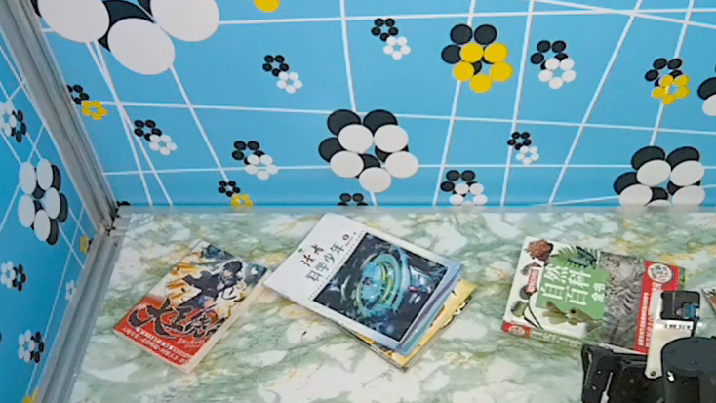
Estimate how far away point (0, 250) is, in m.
0.956
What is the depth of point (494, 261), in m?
1.160
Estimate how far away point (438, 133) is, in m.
1.154
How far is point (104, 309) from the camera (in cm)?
110.0
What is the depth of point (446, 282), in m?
1.110
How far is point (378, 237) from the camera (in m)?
1.164
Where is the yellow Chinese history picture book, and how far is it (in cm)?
(402, 358), 102.8 cm
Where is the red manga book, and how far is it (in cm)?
(194, 303), 108.5 cm
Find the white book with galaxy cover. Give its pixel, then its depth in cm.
(386, 290), 110.1 cm
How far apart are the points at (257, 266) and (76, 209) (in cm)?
33.7
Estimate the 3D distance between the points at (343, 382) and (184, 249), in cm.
36.7
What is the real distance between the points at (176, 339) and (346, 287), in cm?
26.2
